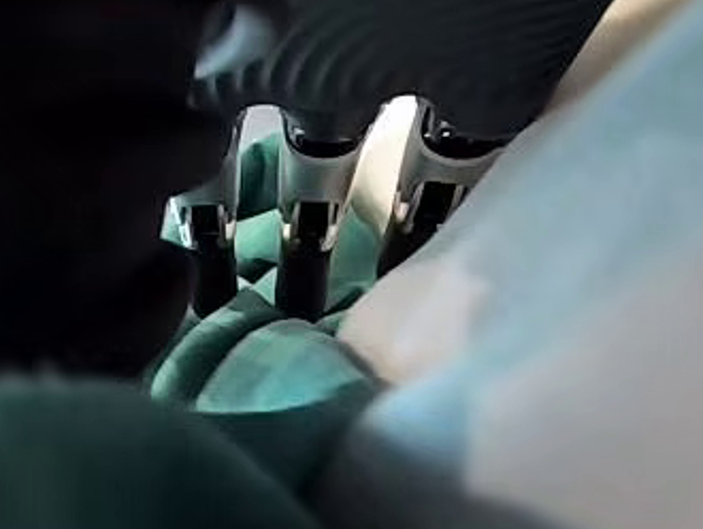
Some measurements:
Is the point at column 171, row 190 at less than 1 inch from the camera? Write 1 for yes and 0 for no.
0
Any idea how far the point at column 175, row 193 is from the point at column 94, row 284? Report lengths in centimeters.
1.2 centimeters
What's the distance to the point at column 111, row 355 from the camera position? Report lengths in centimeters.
6.6 centimeters
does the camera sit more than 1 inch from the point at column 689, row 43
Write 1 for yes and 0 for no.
1
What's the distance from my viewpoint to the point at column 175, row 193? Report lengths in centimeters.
6.3 centimeters
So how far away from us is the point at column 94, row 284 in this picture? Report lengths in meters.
0.059 meters
